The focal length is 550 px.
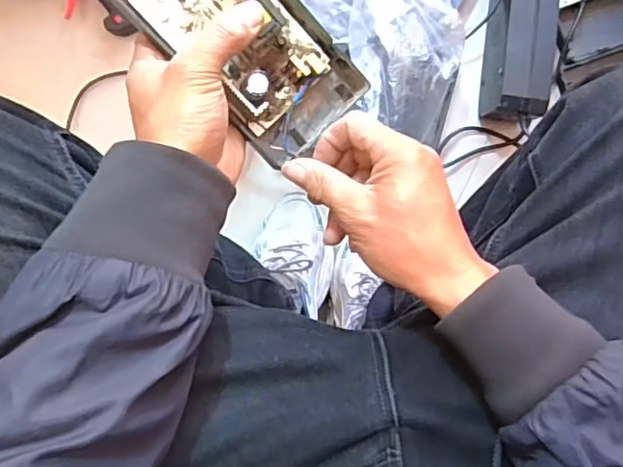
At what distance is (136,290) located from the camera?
11.98 inches

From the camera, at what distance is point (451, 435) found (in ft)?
1.19

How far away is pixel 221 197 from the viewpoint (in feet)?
1.18

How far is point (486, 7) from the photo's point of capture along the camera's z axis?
748 mm

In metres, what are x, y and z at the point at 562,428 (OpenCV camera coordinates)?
(0.136, 0.105, 0.293)

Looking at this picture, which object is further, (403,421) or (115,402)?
(403,421)

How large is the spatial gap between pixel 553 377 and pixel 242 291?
1.153 ft

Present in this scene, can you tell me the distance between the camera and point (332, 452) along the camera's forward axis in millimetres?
362

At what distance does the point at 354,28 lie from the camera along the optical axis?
661mm

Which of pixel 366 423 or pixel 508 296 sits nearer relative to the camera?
pixel 508 296

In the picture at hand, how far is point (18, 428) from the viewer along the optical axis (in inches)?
10.56

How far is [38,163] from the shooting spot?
35.5 centimetres

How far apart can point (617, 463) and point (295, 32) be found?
33.9 cm

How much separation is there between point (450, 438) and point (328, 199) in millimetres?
173

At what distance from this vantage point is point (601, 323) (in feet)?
1.21

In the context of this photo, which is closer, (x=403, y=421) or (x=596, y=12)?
(x=403, y=421)

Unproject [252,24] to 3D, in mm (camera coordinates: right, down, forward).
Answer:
(-37, -135, 352)

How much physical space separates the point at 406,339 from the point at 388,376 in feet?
0.10

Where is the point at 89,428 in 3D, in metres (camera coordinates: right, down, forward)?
(-0.101, 0.089, 0.277)

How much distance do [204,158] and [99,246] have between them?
0.08 m

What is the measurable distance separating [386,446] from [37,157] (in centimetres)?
28.4

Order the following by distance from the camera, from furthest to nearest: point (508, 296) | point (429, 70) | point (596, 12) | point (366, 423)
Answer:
point (596, 12) → point (429, 70) → point (366, 423) → point (508, 296)

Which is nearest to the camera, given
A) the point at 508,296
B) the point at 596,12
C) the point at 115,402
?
the point at 115,402
